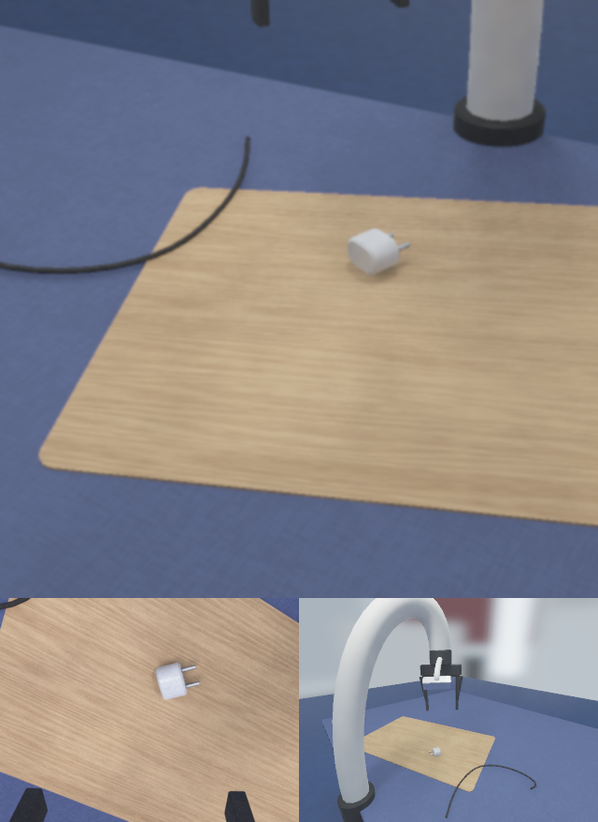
The photo places the charger at x=173, y=680 at a depth of 297 millimeters.
Relative to the camera, the spot at x=17, y=706 sits at a depth of 349 millimeters.
The 3D distance between the charger at x=173, y=680 and the spot at x=162, y=610 comes to 69 millimeters.
Of the spot at x=114, y=751 and the spot at x=162, y=610, the lower depth value goes to the spot at x=162, y=610.
The range from the camera to the spot at x=201, y=635 is 298 millimeters.
From where the picture was taken, the spot at x=214, y=685 is about 325 millimeters away.
The distance between the lens and the spot at x=163, y=667 is 303 millimeters.
In camera coordinates, the spot at x=113, y=649 has a depth of 308 millimeters.
